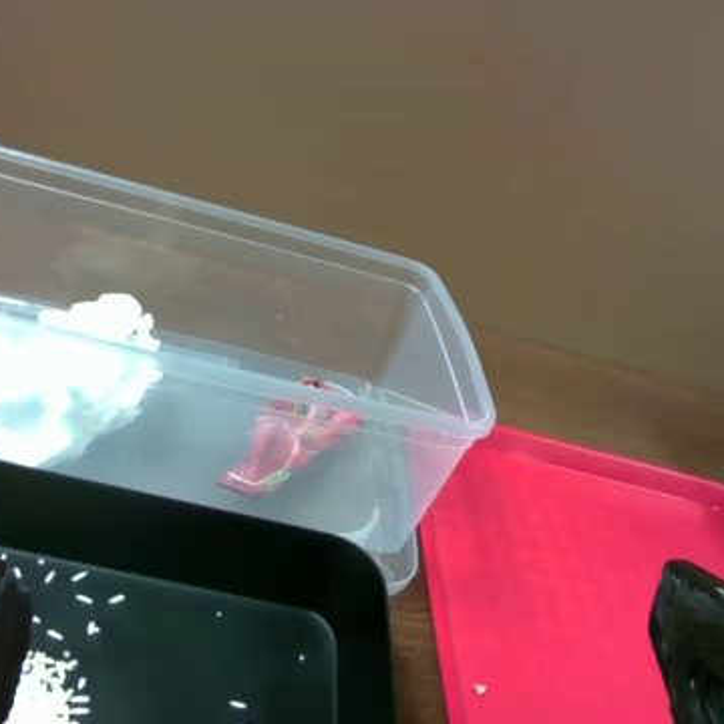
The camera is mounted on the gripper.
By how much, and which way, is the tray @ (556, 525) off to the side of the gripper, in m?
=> Right by 0.137m
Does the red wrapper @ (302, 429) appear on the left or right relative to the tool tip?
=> Left
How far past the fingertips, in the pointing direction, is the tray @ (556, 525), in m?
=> 0.255m
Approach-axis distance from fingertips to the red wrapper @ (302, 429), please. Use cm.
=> 16.9cm
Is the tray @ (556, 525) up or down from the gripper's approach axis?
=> Down
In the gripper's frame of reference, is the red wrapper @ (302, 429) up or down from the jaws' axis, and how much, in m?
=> Down by 0.076m
